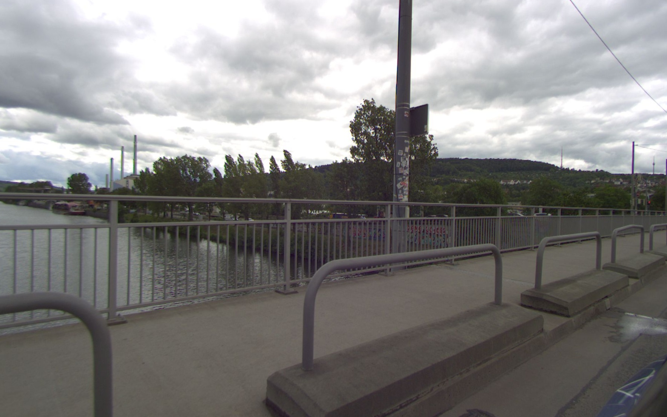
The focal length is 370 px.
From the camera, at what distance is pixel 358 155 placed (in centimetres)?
6911

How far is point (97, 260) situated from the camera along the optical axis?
389 cm

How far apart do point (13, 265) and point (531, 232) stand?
38.5ft

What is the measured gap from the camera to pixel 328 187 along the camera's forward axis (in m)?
73.2

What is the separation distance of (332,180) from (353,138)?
8.91 m

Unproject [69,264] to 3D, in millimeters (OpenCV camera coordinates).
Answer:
(-2614, 534, 3688)

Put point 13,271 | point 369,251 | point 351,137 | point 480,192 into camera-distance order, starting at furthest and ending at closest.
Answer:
point 351,137 → point 480,192 → point 369,251 → point 13,271

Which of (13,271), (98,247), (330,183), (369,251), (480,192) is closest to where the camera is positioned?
(13,271)

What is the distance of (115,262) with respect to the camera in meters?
3.92

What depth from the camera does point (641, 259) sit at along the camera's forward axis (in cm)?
828

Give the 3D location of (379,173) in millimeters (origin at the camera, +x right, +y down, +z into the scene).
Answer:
(7997, -5817, 65180)

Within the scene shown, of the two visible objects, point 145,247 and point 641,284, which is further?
point 641,284

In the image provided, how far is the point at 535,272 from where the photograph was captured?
760cm

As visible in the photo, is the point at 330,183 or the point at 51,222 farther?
the point at 330,183

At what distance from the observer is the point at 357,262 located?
211ft

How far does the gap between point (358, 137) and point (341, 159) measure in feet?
29.9

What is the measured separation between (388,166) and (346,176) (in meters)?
16.9

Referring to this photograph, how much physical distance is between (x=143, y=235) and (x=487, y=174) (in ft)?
184

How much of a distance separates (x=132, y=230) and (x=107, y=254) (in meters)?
0.41

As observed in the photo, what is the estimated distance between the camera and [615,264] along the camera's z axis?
788 centimetres

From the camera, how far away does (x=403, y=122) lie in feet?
25.7

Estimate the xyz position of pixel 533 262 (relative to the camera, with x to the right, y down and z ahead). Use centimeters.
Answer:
(463, 119, 875)
